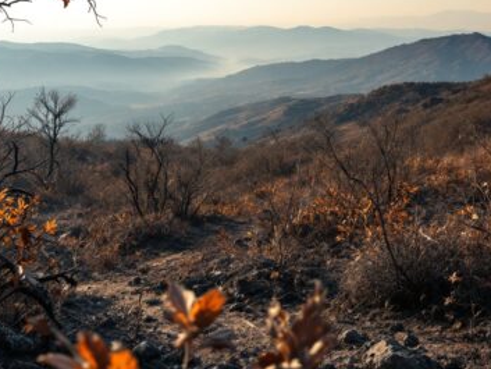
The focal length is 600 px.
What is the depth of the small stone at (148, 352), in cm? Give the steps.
Edges: (133, 351), (161, 351)
Physical size ≈ 17.4 cm
Apparent size = 161 − 133 = 28 px
Distance = focal length × physical size / apparent size = 600 × 17.4 / 28 = 372.9 cm
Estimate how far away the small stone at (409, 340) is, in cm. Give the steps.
Edges: (398, 332), (417, 347)
Physical size ≈ 16.1 cm
Apparent size = √((417 − 398)² + (347 − 332)²) = 24 px
Distance = focal length × physical size / apparent size = 600 × 16.1 / 24 = 402.5 cm
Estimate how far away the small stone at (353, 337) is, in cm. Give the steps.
Edges: (338, 337), (368, 338)
Physical size ≈ 19.8 cm
Apparent size = √((368 − 338)² + (338 − 337)²) = 30 px
Distance = focal length × physical size / apparent size = 600 × 19.8 / 30 = 396.0 cm
